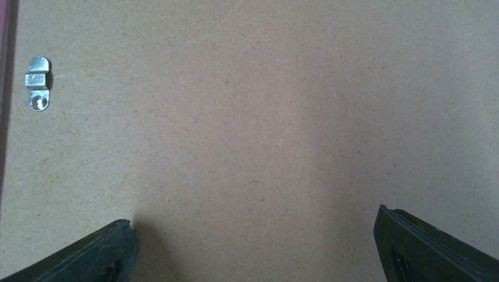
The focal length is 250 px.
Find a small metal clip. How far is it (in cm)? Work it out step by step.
Position in the image: (37, 79)
Edges: (37, 56), (37, 110)
Size in pixels = 110 - 56 = 54 px
Physical size: about 2.5 cm
Depth = focal length * physical size / size in pixels = 250 * 2.5 / 54 = 11.6 cm
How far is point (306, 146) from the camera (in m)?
0.116
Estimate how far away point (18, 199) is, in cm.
10.4
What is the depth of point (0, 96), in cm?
10.9
